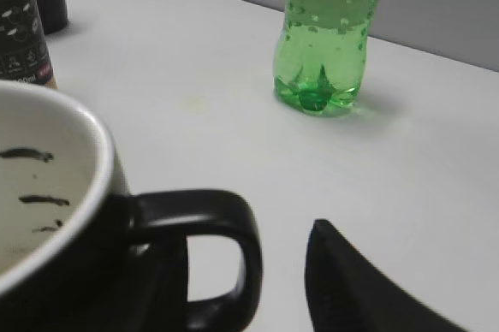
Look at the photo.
Please estimate how far the green bottle at <322, 47> lies ahead of the gripper tips along its pointing axis.
[A] 158 millimeters
[B] 287 millimeters
[C] 87 millimeters
[D] 523 millimeters
[A] 158 millimeters
The mug at <82, 263> - right of the hand or not?
[A] No
[B] Yes
[A] No
Is the green bottle at <322, 47> within 29 millimeters of the gripper's line of approach?
[A] No
[B] Yes
[A] No
